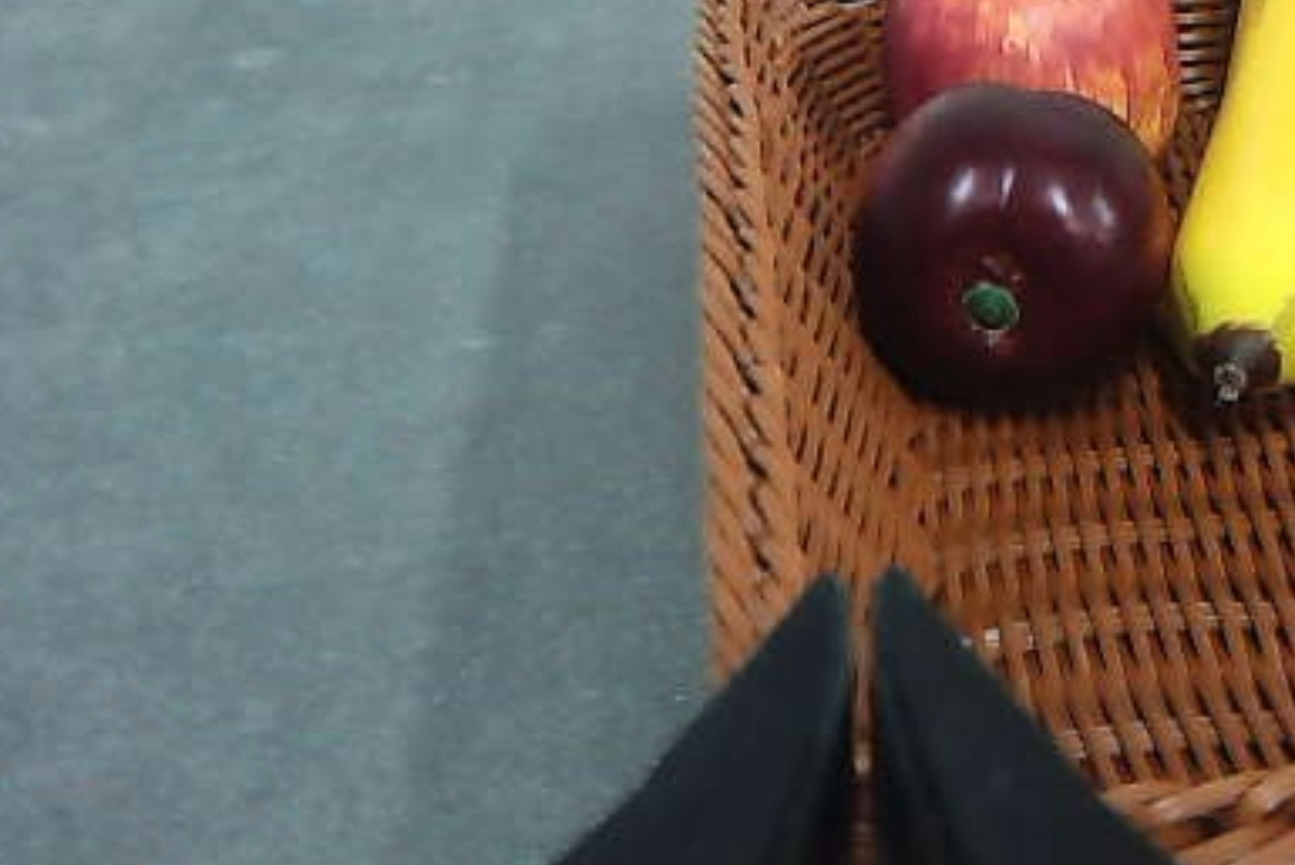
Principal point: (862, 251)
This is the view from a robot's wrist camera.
With axes x right, y down, z forward, give the vector in cm that goes from the camera to the banana.
8.2, -0.5, 29.6

